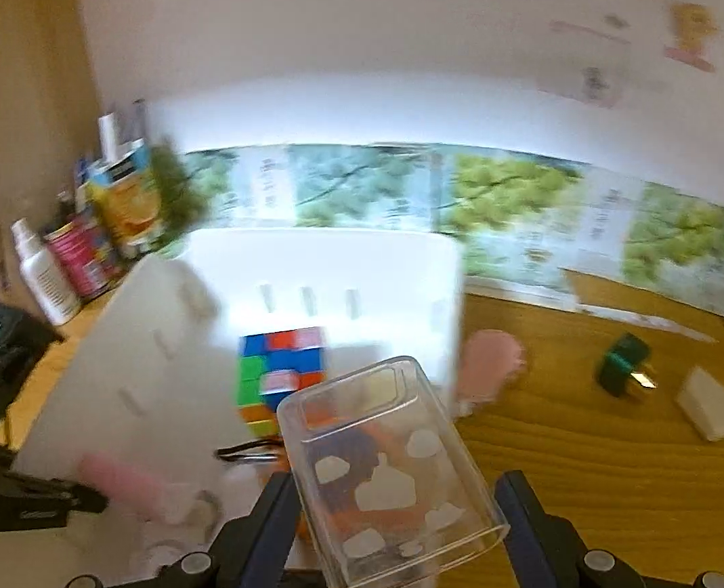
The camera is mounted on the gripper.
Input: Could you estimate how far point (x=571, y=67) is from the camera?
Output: around 30.2 cm
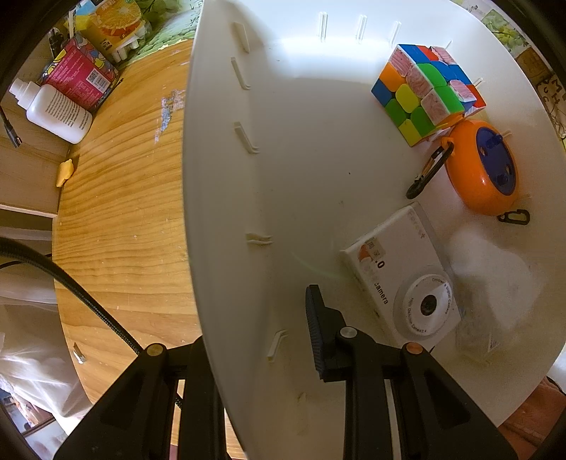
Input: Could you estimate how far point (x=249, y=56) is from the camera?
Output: around 35.6 cm
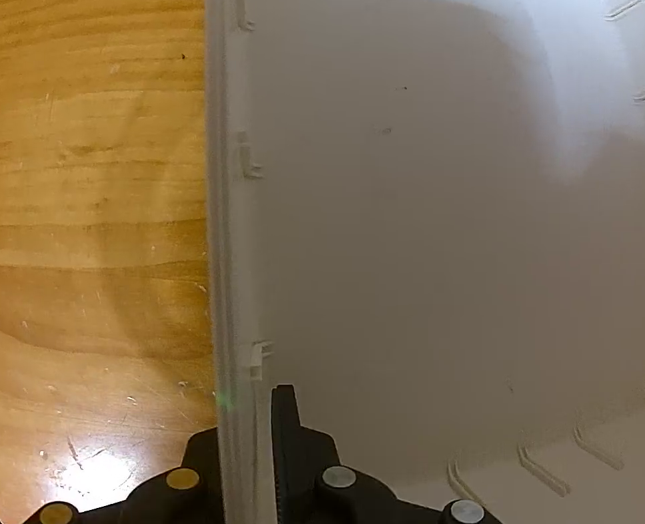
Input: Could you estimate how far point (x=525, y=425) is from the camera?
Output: around 15.2 cm
